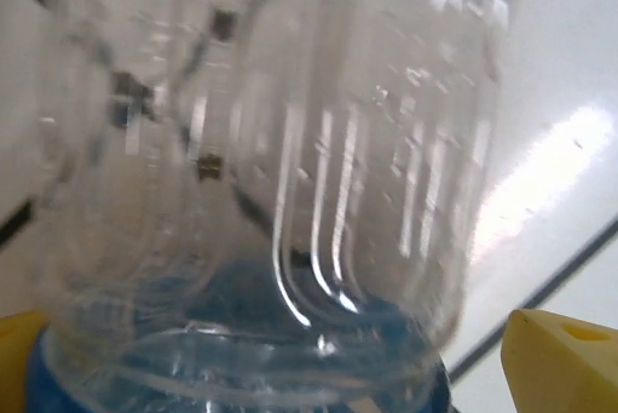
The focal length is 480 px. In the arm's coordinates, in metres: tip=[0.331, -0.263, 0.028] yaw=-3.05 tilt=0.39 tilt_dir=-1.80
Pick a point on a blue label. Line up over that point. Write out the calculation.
Blue label: at (250, 367)
Going straight down, the gripper lands at: (288, 320)
Offset right in the image ≈ -0.008 m
Offset up in the image ≈ -0.005 m
Image right, in the arm's axes = (cos(yaw), sin(yaw)) = (cos(-3.05), sin(-3.05)) = (-0.996, -0.091)
Image up, in the arm's axes = (-sin(yaw), cos(yaw)) = (0.091, -0.996)
Move = offset right × image right + offset up × image up = -0.008 × (-0.996, -0.091) + (-0.005) × (0.091, -0.996) = (0.008, 0.006) m
Target = tip + move = (0.331, -0.263) + (0.008, 0.006) = (0.339, -0.257) m
Distance to move = √(0.008² + 0.006²) = 0.010 m
Lined up already (within 0.02 m)? 0.010 < 0.02, so yes
